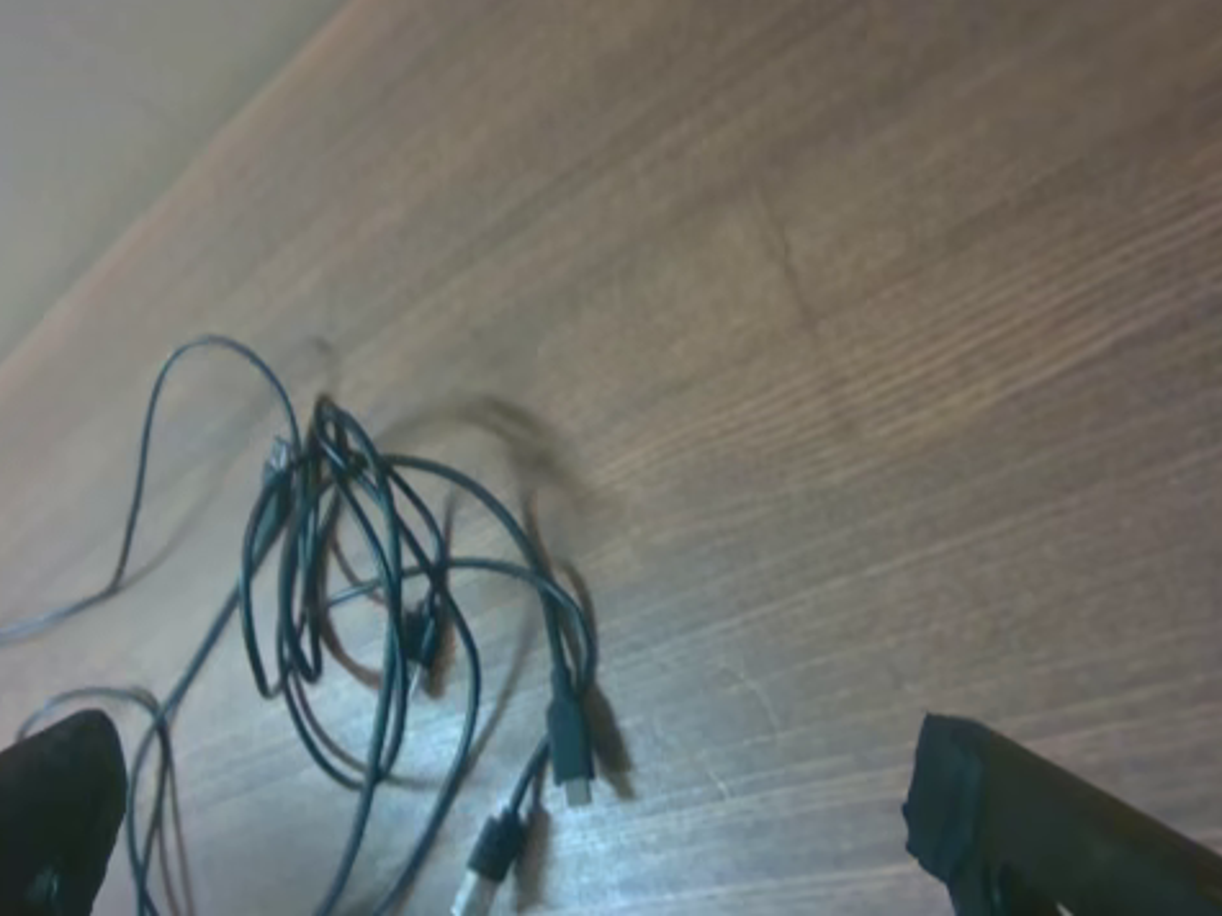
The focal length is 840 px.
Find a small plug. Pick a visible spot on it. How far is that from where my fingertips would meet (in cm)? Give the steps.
Where the fingertips would meet: pixel (527, 757), depth ≈ 9.5 cm
Small plug: pixel (569, 724), depth ≈ 24.7 cm
Forward = object depth − fingertip depth = 24.7 − 9.5 = 15.2 cm
Right of the fingertips ≈ 1.2 cm
Down from the fingertips ≈ 4.6 cm
Straight-line distance = √(forward² + right² + down²) = √(15.2² + 1.2² + 4.6²) = 15.9 cm
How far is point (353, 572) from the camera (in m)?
0.335
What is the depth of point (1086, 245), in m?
0.207
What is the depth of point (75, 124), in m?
0.517
